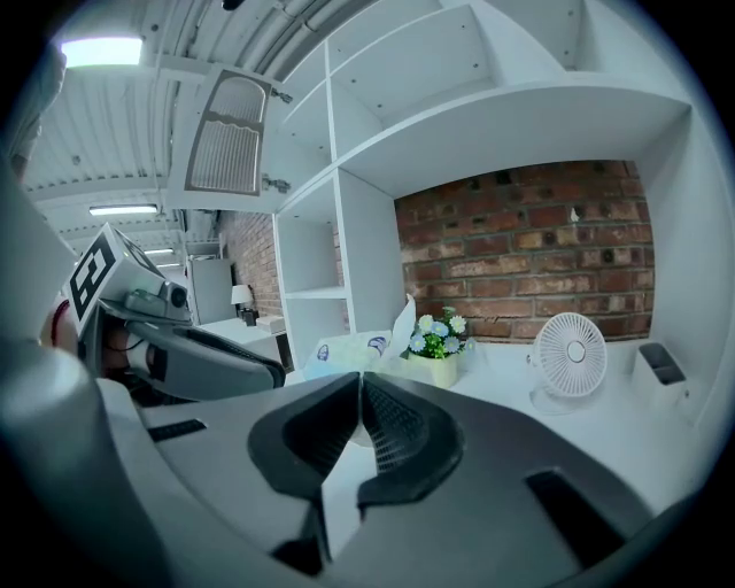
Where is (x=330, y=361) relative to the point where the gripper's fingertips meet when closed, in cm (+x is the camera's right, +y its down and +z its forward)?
(-2.3, 1.0, 4.0)

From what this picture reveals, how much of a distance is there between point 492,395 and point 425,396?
380 mm

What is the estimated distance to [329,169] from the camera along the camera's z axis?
311mm

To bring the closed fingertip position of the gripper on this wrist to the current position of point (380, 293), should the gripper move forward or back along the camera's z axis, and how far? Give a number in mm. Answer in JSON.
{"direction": "forward", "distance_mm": 288}

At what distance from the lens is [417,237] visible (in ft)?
1.730

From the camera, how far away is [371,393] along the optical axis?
9.5 cm

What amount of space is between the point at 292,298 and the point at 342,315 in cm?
24.6

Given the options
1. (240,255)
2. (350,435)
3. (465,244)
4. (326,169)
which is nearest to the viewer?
(350,435)

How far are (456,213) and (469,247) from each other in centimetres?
10.6

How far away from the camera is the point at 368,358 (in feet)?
0.422

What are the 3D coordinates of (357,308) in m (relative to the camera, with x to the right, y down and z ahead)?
(-0.013, 0.034, 0.330)

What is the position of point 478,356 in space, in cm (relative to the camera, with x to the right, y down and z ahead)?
(29.2, 17.0, 38.2)

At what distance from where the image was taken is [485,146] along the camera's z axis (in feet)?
0.755

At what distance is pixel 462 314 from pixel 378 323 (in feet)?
0.901

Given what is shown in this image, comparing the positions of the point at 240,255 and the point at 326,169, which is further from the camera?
the point at 240,255

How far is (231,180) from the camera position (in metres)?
0.367

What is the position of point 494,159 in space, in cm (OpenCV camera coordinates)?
(27.7, -28.0, 26.4)

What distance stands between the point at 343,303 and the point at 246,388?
697 millimetres

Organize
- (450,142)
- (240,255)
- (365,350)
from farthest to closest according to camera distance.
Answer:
(240,255) → (450,142) → (365,350)

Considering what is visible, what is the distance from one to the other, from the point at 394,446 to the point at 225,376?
100mm

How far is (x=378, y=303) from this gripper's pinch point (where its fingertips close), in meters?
0.283

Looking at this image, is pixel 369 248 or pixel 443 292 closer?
pixel 369 248

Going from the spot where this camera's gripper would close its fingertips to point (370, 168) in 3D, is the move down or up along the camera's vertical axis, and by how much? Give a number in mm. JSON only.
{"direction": "up", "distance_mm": 307}

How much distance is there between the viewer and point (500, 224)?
375 millimetres

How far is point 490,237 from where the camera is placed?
1.299ft

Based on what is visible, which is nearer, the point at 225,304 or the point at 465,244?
the point at 465,244

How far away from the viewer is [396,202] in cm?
55.0
